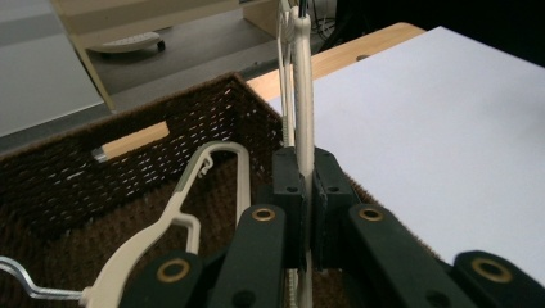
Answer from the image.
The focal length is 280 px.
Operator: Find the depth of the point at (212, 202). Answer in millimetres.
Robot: The camera is 338 millimetres from the point at (212, 202).
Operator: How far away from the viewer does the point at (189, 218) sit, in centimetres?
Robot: Depth: 27.1 centimetres.
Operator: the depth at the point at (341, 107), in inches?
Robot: It's 18.8 inches away.
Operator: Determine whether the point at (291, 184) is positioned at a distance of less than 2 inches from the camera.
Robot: No.
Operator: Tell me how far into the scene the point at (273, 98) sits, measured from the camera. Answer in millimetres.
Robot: The point at (273, 98) sits about 517 millimetres away.
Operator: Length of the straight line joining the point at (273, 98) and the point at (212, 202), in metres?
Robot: Roughly 0.252 metres in a straight line.
